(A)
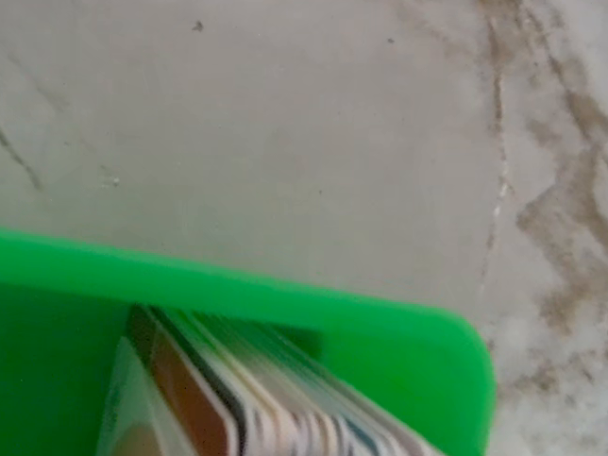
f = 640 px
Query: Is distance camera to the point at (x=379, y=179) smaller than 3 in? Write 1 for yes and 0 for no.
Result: 0
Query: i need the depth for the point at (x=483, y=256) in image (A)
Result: roughly 5.2 in
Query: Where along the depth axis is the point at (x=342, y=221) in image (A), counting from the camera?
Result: roughly 4.8 in
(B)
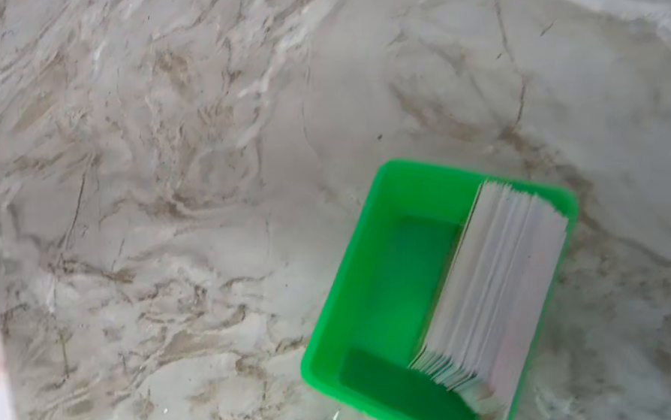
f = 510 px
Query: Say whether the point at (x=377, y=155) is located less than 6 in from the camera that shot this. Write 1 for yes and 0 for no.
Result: 0
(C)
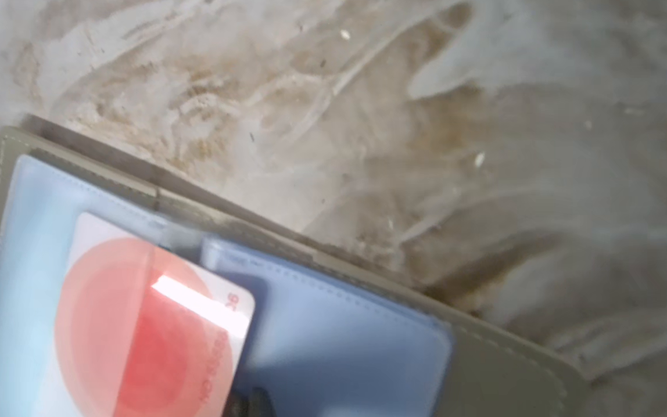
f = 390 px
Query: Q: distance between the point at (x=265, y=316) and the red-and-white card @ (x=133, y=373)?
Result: roughly 1.5 in
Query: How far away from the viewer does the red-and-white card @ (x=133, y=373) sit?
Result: roughly 3.7 in
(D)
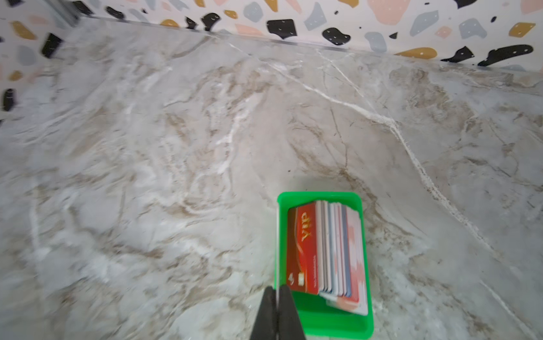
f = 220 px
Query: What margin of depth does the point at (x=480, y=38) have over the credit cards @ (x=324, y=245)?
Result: roughly 3.3 in
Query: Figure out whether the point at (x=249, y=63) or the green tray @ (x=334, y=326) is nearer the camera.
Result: the green tray @ (x=334, y=326)
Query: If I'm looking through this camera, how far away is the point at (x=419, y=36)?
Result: roughly 13.2 in
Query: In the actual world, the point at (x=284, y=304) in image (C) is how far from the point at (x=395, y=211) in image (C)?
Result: roughly 1.3 in
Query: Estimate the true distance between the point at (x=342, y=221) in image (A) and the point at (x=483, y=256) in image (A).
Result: roughly 1.3 in
